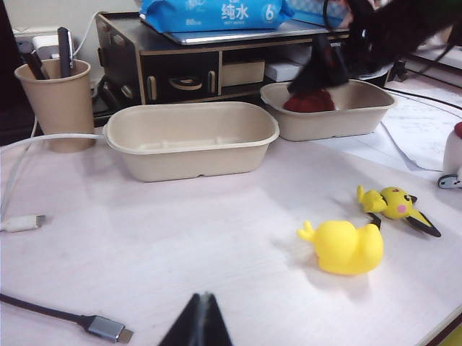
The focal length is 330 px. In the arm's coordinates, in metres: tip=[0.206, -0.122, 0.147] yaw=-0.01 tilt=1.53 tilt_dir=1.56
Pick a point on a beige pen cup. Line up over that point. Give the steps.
Beige pen cup: pixel (60, 101)
Spot straight below the gripper: below the image
Error right in the image ~ -0.179 m
Error up in the image ~ 0.272 m
Image right, in the arm's axes = (cos(yaw), sin(yaw)) = (cos(-0.01), sin(-0.01)) = (1.000, -0.010)
Image up, in the arm's axes = (-sin(yaw), cos(yaw)) = (0.010, 1.000)
Move = error right * image right + error up * image up = -0.179 * (1.000, -0.010) + 0.272 * (0.010, 1.000) = (-0.176, 0.274) m
Goal = tip + move = (0.206, -0.122) + (-0.176, 0.274) = (0.030, 0.152) m
Length of the move = sqrt((-0.176)**2 + 0.274**2) = 0.326 m
Already lined up (within 0.02 m)? 0.326 >= 0.02, so no
